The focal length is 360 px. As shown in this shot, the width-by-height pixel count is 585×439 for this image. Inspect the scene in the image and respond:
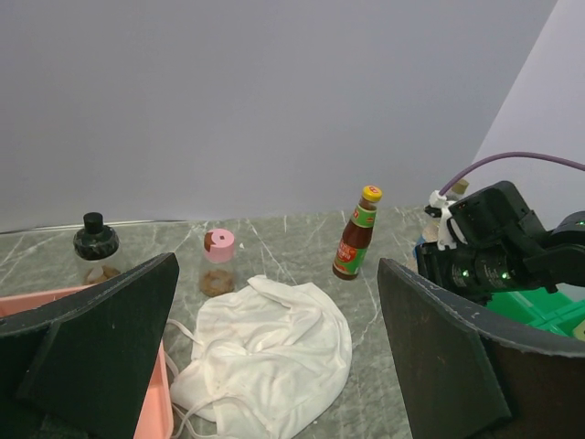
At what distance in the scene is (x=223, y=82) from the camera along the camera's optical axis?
24.24 inches

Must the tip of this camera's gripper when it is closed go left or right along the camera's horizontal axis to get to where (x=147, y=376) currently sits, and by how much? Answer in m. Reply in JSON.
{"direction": "left", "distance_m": 0.043}

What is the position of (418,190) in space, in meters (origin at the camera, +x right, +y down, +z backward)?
(0.335, -0.082, -0.942)

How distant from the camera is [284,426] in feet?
1.474

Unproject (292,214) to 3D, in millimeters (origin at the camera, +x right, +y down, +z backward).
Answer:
(4, -17, -837)

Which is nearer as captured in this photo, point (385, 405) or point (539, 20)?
point (385, 405)

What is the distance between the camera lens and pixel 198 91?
612 millimetres

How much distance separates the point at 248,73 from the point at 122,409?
604mm

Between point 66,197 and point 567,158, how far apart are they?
3.256 feet

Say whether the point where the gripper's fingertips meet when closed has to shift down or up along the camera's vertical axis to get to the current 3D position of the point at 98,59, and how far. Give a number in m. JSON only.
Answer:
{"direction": "up", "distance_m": 0.263}

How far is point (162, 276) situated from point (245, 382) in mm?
385

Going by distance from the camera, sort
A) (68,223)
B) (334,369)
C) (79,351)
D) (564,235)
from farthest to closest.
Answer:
(68,223)
(334,369)
(564,235)
(79,351)

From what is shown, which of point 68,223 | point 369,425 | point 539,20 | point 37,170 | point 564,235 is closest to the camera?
point 564,235

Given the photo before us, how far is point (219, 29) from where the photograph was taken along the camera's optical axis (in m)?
0.563

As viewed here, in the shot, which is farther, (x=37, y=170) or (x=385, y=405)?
(x=37, y=170)

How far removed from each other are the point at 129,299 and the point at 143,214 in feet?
2.213

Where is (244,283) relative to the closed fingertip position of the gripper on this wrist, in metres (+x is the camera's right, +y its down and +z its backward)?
(-0.078, 0.092, -0.493)

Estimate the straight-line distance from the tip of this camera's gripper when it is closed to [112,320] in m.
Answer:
0.068

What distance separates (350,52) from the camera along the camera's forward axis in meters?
0.654

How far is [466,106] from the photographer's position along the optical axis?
81.8 cm

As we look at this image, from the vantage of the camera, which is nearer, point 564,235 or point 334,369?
point 564,235

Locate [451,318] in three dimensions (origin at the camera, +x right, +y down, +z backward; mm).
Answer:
(38, 23, -84)

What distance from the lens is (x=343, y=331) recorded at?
579 millimetres

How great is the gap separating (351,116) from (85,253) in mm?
545

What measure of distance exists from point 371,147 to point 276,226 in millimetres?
277

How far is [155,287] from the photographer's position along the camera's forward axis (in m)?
0.126

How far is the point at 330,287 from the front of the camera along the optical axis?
26.37 inches
